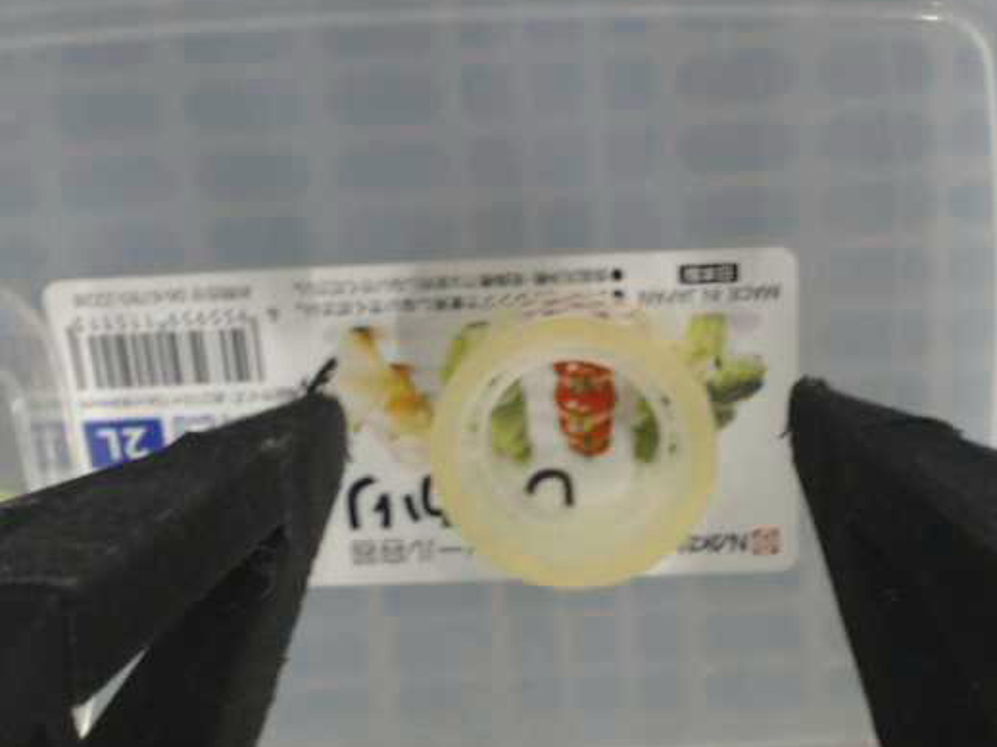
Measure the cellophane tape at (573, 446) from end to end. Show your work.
Physical size ≈ 4.4 cm
Edge pixels: (429, 452), (715, 452)
Size in the image = 715 - 429 = 286 px
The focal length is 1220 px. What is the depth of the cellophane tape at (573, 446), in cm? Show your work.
Depth = focal length × physical size / size in the image = 1220 × 4.4 / 286 = 18.8 cm
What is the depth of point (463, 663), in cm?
20.2
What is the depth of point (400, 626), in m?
0.200
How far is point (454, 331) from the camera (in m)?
0.187
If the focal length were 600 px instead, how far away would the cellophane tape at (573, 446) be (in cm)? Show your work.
Depth = focal length × physical size / size in the image = 600 × 4.4 / 286 = 9.2 cm
